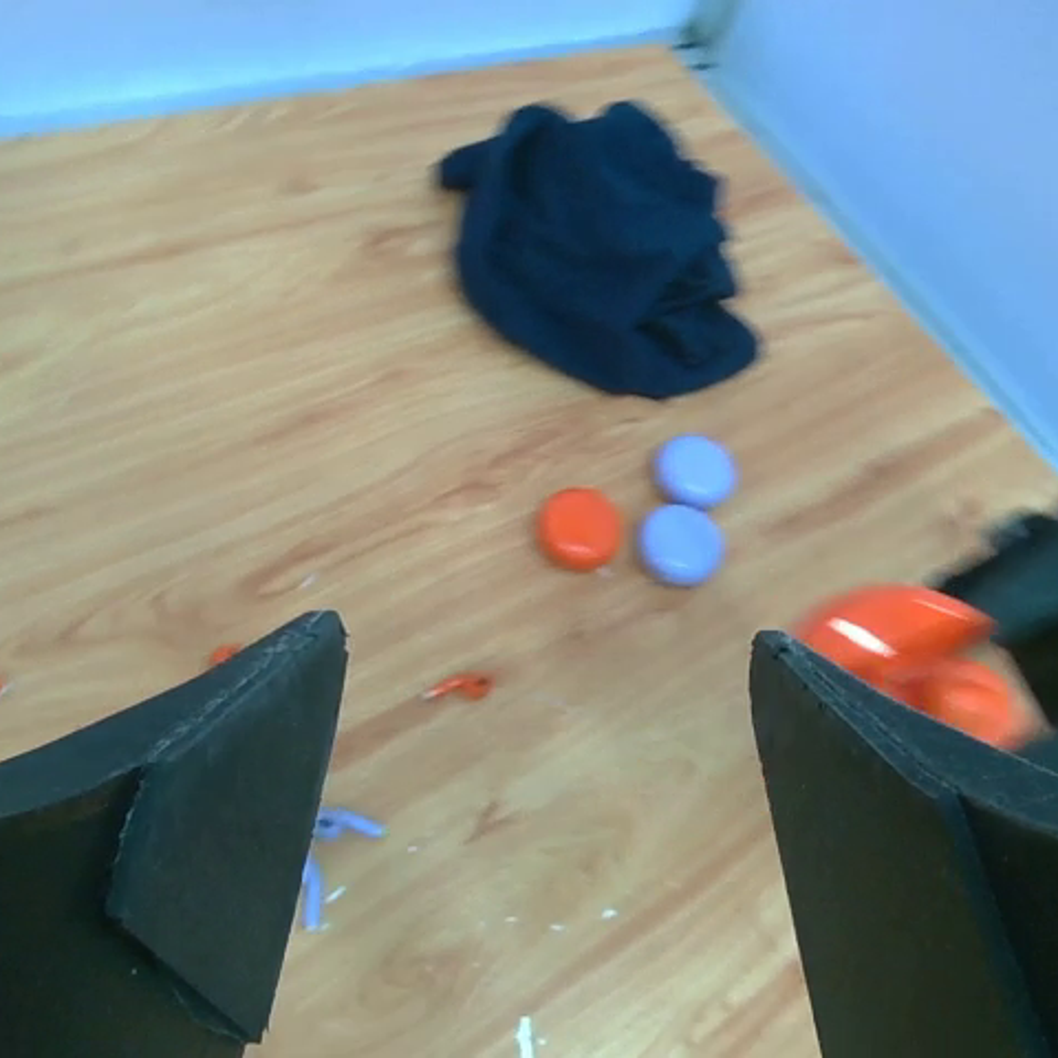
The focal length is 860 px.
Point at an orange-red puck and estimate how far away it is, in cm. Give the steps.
Position in the image: (578, 523)
Edges: (538, 529), (622, 529)
Size in pixels = 622 − 538 = 84 px
Real size ≈ 4.8 cm
Depth = focal length × real size ÷ size in pixels = 860 × 4.8 ÷ 84 = 49.1 cm
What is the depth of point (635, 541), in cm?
50.6
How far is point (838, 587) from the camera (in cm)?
53.1
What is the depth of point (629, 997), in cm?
38.4
